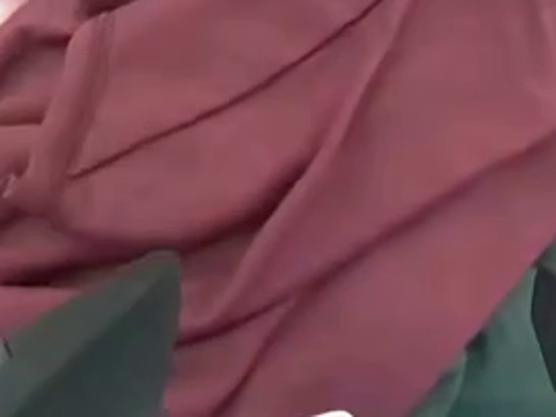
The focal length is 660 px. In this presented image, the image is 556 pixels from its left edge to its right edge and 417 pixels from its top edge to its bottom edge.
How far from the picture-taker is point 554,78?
0.161m

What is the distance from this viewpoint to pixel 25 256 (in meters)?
0.149

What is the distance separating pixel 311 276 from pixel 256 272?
0.013 m

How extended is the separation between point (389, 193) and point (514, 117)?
0.037 meters

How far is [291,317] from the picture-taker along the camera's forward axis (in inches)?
5.37

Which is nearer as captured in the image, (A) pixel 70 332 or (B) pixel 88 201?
(A) pixel 70 332

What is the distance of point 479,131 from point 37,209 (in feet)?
0.337

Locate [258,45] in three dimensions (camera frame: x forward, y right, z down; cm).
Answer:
(15.5, -0.4, -3.8)

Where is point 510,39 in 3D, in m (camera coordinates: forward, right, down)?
(0.160, 0.057, -0.041)

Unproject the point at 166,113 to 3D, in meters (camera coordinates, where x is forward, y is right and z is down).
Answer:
(0.152, -0.025, -0.022)

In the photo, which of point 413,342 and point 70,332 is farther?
point 413,342

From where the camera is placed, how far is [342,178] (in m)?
0.150

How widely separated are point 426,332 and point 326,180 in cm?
4.0

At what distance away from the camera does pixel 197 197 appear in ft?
0.479

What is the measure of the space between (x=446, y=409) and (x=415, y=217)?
0.044 m

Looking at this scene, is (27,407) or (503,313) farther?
(503,313)

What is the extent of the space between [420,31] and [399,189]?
40 millimetres

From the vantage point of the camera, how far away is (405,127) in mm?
155

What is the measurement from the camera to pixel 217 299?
13.2cm

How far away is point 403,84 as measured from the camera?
0.514 feet

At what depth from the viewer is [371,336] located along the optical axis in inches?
5.65
